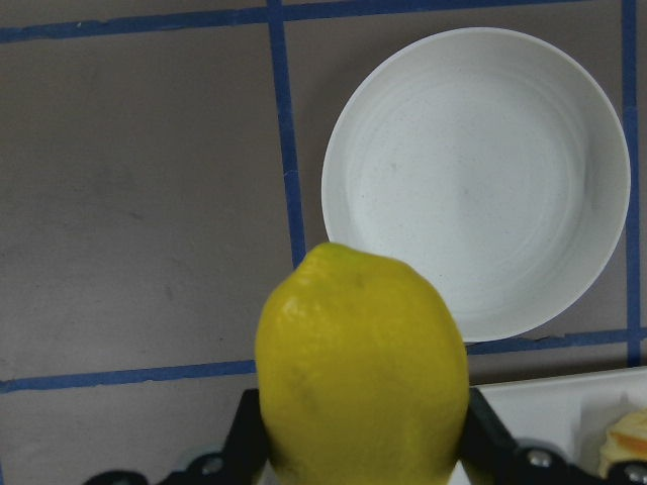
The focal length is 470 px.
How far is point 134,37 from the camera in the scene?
303mm

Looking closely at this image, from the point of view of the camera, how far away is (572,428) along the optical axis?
347mm

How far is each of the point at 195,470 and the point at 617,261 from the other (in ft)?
1.080

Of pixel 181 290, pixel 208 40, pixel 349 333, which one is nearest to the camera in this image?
pixel 349 333

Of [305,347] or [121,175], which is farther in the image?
[121,175]

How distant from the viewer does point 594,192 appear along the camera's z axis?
315 millimetres

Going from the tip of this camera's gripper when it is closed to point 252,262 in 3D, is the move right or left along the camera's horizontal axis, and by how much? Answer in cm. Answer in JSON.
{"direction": "left", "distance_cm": 6.5}

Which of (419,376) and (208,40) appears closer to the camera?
(419,376)

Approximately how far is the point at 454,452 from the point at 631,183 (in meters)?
0.279

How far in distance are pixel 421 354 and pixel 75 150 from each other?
0.286 metres

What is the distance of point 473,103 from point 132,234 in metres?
0.247

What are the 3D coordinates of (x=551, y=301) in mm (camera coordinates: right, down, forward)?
(150, 42, 316)

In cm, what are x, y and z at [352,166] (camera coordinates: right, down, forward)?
(1.5, -4.9, 31.2)

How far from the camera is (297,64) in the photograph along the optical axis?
1.012 ft

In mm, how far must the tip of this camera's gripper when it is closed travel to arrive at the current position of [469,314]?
186

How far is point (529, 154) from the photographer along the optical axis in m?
0.317

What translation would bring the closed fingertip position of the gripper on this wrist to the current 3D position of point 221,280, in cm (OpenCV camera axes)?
(-8.6, -3.1, 16.8)

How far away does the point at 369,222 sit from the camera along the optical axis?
12.57 inches

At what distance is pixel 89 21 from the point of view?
0.301 m

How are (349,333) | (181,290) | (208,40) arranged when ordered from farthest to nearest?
(181,290), (208,40), (349,333)

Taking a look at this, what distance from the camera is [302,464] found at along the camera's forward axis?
0.407ft

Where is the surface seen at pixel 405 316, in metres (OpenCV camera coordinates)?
(0.020, 0.020, 0.123)

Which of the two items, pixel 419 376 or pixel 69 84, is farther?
pixel 69 84

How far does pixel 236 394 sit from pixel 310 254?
0.238m

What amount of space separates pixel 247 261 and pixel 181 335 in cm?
7.2

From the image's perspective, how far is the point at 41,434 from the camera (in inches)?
13.38

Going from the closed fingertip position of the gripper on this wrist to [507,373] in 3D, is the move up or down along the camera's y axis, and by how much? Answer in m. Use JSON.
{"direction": "down", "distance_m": 0.038}
